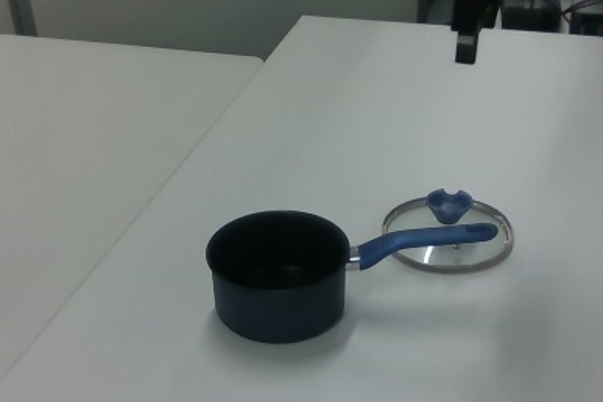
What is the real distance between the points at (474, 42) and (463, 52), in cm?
1.4
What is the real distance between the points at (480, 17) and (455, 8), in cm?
3.6
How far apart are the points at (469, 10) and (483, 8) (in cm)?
3.2
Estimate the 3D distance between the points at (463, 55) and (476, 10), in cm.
6.3
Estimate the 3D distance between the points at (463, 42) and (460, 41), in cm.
0.4
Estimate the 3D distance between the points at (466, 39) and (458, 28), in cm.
2.6
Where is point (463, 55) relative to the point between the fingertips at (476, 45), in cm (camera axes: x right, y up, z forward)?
-2.4, -2.1, -4.6
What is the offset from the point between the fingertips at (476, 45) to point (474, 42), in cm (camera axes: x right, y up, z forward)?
-1.5, -1.0, -5.4
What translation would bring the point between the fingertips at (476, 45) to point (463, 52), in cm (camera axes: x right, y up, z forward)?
-2.5, -1.9, -5.0
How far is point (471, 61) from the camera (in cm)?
101.2
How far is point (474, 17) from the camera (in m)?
0.96
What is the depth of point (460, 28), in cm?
96.9
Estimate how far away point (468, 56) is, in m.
1.00
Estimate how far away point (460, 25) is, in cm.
97.0
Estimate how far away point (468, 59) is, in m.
1.00
